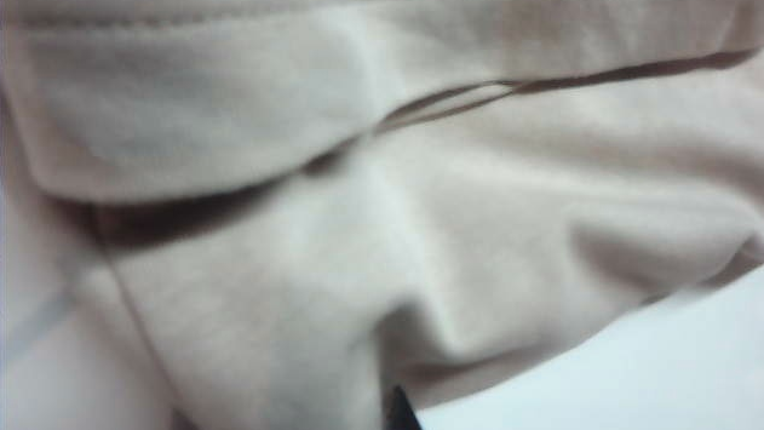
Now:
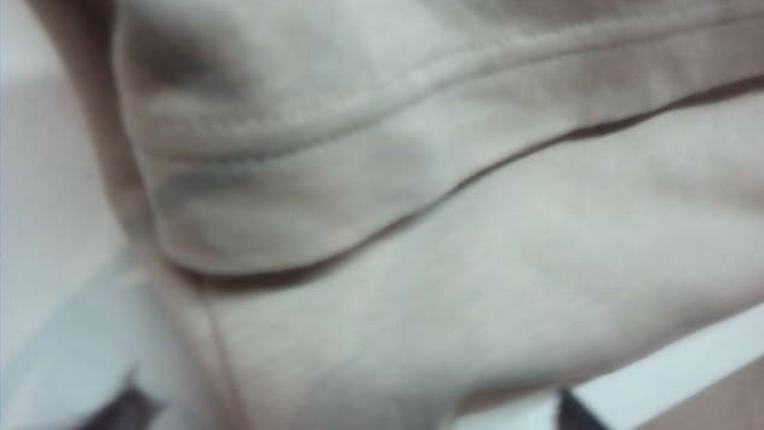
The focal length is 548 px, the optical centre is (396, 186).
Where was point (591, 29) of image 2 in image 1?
moved
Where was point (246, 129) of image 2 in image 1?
moved
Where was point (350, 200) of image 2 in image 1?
moved
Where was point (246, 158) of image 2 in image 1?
moved
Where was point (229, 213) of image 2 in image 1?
moved
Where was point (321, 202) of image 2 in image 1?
moved
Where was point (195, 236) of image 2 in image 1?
moved
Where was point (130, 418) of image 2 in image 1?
on the gripper
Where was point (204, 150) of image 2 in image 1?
moved
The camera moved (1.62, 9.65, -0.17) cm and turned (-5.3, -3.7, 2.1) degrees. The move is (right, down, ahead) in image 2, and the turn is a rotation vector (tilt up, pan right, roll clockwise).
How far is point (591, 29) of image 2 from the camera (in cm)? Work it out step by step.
In image 1: it moved, so can't triangulate
Depth by eye ≈ 10.9 cm
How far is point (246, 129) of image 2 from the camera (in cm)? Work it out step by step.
In image 1: it moved, so can't triangulate
Depth by eye ≈ 6.9 cm
